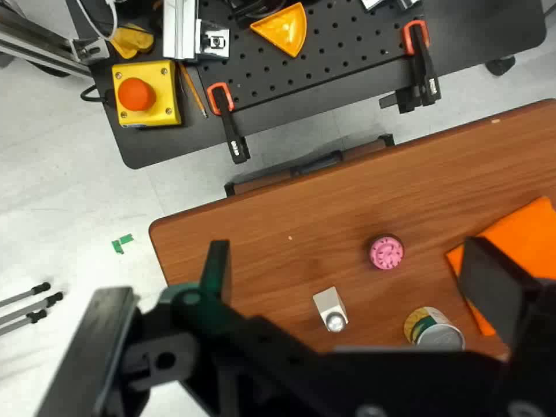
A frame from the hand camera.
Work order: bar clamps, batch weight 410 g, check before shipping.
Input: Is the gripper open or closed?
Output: It looks open.
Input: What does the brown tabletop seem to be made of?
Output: It seems to be made of wood or a wood-look laminate.
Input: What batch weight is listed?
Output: 410 g
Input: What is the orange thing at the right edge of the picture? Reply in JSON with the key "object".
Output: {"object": "folded orange cloth"}
Input: Please report the distance between the lens and the round pink-topped plastic-looking cupcake near (387,252). In centimetres, please. Round it. Don't use digits.
Output: fifty-nine centimetres
